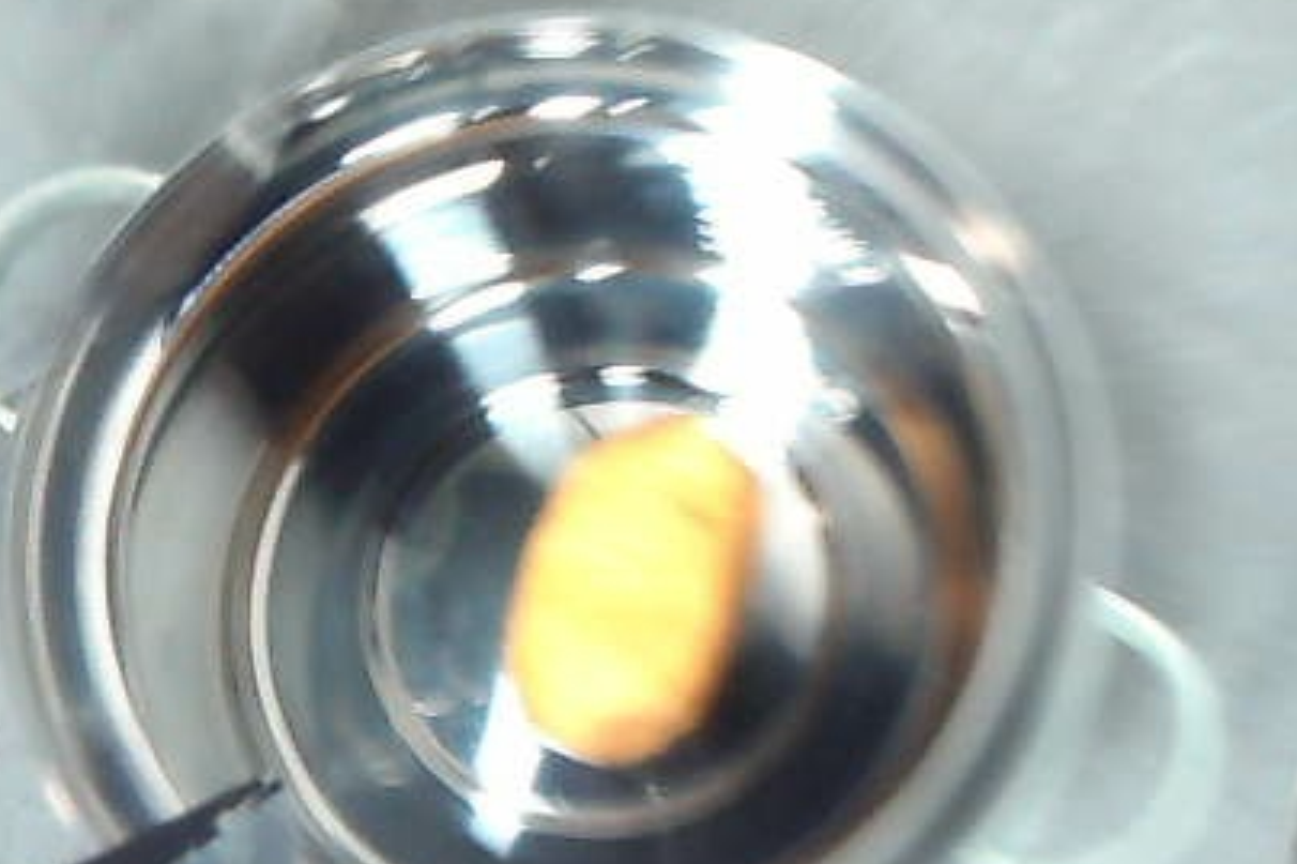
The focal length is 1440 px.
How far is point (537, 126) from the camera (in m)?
0.359
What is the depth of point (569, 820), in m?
0.386
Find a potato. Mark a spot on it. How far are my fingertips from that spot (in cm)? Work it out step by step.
Where the fingertips would meet: pixel (820, 817), depth ≈ 13.4 cm
Potato: pixel (640, 586), depth ≈ 33.9 cm
Ahead = object depth - fingertip depth = 33.9 - 13.4 = 20.5 cm
Right of the fingertips ≈ -4.2 cm
Down from the fingertips ≈ -1.5 cm
Total distance = sqrt(ahead^2 + right^2 + down^2) = sqrt(20.5^2 + (-4.2)^2 + (-1.5)^2) = 21.0 cm
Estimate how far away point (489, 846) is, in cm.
37.7
